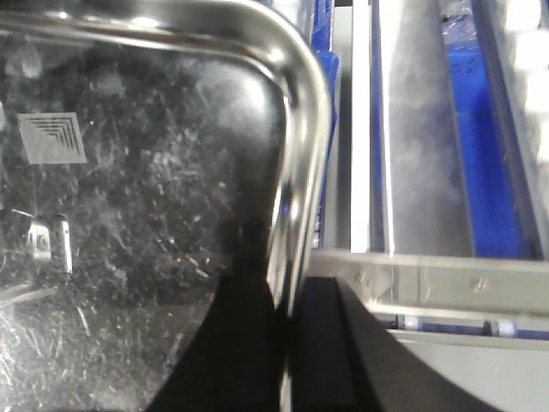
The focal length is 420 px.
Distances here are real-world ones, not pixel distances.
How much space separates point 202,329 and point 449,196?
0.17 m

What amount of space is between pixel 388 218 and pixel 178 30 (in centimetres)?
13.4

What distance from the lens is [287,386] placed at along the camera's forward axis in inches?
3.19

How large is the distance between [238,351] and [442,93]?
20.4cm

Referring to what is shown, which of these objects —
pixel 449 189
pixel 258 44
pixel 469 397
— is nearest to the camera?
pixel 469 397

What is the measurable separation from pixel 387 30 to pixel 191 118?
0.552ft

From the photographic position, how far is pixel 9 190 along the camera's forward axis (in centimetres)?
14.3

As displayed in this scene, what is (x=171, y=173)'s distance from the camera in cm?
13.7

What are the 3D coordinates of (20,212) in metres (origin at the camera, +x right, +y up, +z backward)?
(-0.086, -0.006, -0.143)

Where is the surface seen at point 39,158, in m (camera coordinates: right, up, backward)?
(-0.078, 0.012, -0.139)

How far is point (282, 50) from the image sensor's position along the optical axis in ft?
0.40

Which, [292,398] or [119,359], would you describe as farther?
[119,359]

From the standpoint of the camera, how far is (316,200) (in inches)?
5.09

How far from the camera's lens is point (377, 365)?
7.1cm

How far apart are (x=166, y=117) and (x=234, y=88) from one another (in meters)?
0.02

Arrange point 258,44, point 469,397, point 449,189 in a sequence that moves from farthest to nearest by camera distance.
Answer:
point 449,189 > point 258,44 > point 469,397

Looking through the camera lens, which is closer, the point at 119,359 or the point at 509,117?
the point at 119,359

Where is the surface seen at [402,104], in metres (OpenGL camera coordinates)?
(0.071, 0.049, -0.233)

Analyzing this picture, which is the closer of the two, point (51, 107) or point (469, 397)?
point (469, 397)

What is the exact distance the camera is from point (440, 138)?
22.3cm

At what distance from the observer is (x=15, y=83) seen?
13.5 centimetres

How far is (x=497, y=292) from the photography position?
184mm

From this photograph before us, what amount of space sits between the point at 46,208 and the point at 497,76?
0.25 meters
